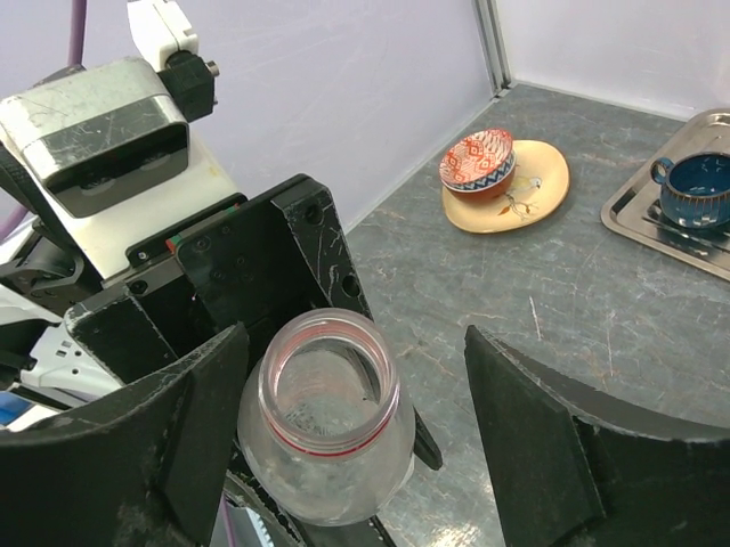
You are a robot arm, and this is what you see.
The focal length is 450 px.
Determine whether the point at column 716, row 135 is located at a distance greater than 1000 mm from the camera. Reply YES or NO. NO
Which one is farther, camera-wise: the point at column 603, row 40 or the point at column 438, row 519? the point at column 603, row 40
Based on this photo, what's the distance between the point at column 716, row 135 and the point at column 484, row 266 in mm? 370 mm
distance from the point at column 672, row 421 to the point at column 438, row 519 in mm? 482 mm
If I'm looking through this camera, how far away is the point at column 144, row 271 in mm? 161 mm
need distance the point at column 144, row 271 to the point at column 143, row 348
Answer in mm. 29 mm
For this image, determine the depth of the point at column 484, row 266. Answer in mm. 660 mm
